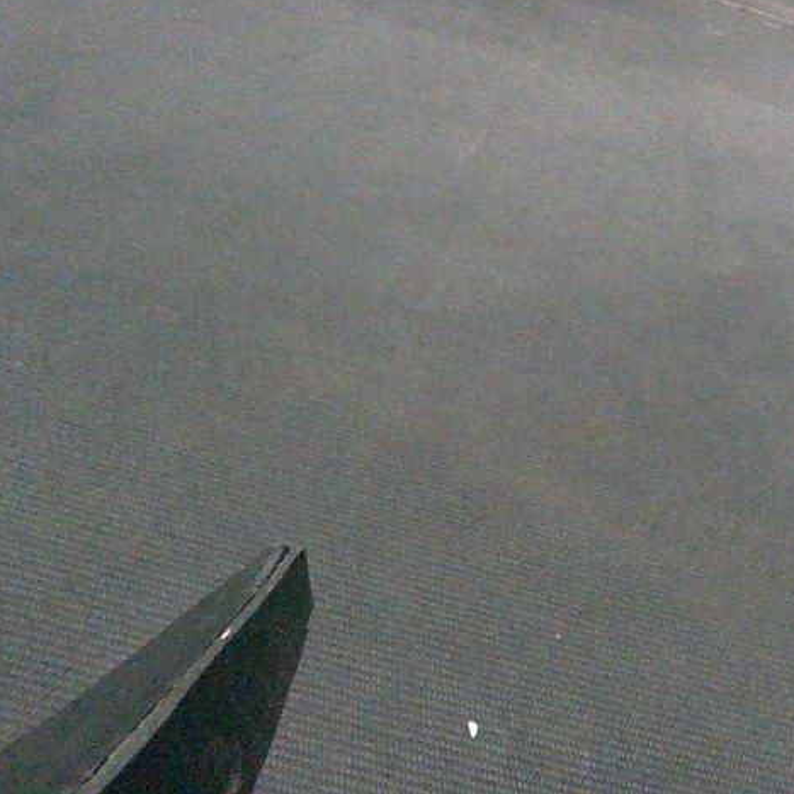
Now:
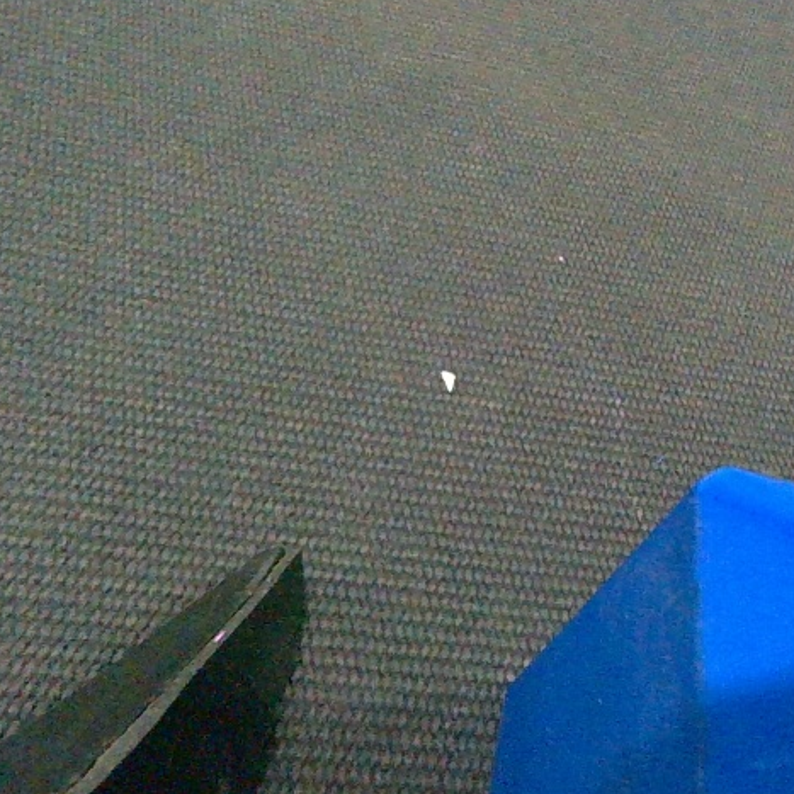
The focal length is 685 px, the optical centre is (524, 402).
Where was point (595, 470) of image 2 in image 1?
out of view
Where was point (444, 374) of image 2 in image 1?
[470, 724]
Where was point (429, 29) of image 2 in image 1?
[488, 450]
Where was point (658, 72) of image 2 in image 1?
[643, 484]
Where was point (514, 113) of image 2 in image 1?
[538, 517]
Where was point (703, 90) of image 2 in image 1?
[674, 499]
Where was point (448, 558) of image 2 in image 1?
out of view
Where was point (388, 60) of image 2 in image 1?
[459, 475]
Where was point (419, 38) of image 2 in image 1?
[481, 457]
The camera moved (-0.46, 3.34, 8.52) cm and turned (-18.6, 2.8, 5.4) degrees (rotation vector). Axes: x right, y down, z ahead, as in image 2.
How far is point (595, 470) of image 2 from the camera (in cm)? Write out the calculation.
In image 1: out of view, so can't triangulate
Depth: about 13.1 cm
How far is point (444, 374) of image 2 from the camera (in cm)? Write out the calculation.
In image 1: (470, 724)
Lens distortion: small
Corrected for the turn = (470, 724) rotated by (18.6, -2.8, -5.4) degrees = (460, 487)
Parallax in y = 487 - 374 = 113 px
Pixels from centre = 487 - 402 = 85 px
Depth = (focal length * move down - pixels from centre * move ahead) / parallax = (685 * 3.34 - 85 * 8.52) / 113 = (2287.9 - 724.2) / 113 = 1563.7 / 113 = 13.8 cm
